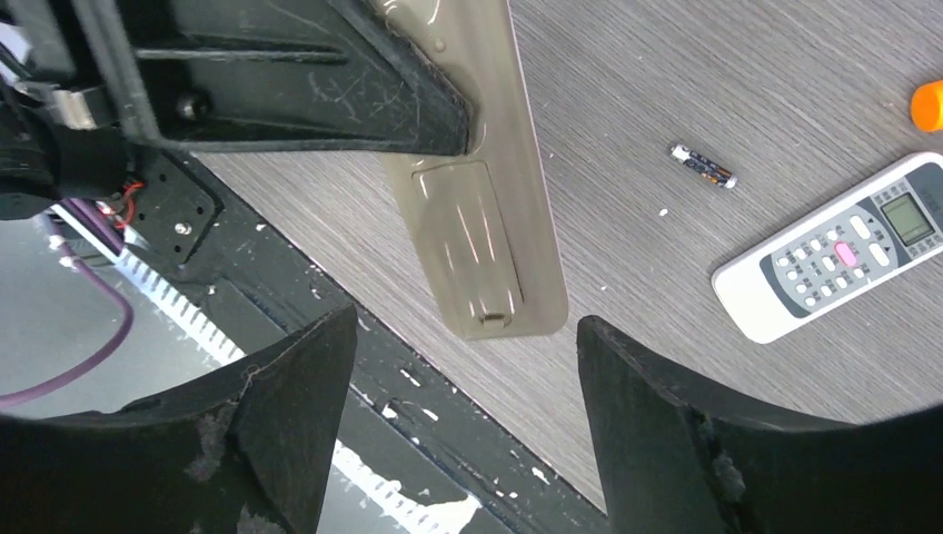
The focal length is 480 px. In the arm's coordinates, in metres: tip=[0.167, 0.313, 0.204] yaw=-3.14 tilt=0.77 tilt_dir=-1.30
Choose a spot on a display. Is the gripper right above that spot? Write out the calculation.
Display: pixel (909, 221)
Where the gripper would land: (481, 306)
Offset right in the picture ≈ 0.208 m
Offset up in the picture ≈ 0.028 m
Picture right, in the arm's axes = (cos(yaw), sin(yaw)) = (cos(-3.14), sin(-3.14)) = (-1.000, -0.002)
Picture up, in the arm's axes = (-sin(yaw), cos(yaw)) = (0.002, -1.000)
Move = offset right · picture right + offset up · picture up = 0.208 · (-1.000, -0.002) + 0.028 · (0.002, -1.000) = (-0.208, -0.028) m
Goal = tip + move = (0.167, 0.313) + (-0.208, -0.028) = (-0.041, 0.285) m
Length of the move = √((-0.208)² + (-0.028)²) = 0.210 m
Lined up (within 0.02 m)? 0.210 ≥ 0.02, so no
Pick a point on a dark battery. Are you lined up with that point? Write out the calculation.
Dark battery: pixel (695, 161)
Where the gripper would land: (481, 306)
Offset right in the picture ≈ 0.095 m
Offset up in the picture ≈ 0.061 m
Picture right, in the arm's axes = (cos(yaw), sin(yaw)) = (cos(-3.14), sin(-3.14)) = (-1.000, -0.002)
Picture up, in the arm's axes = (-sin(yaw), cos(yaw)) = (0.002, -1.000)
Move = offset right · picture right + offset up · picture up = 0.095 · (-1.000, -0.002) + 0.061 · (0.002, -1.000) = (-0.095, -0.061) m
Goal = tip + move = (0.167, 0.313) + (-0.095, -0.061) = (0.072, 0.252) m
Length of the move = √((-0.095)² + (-0.061)²) = 0.113 m
Lined up (within 0.02 m)? 0.113 ≥ 0.02, so no
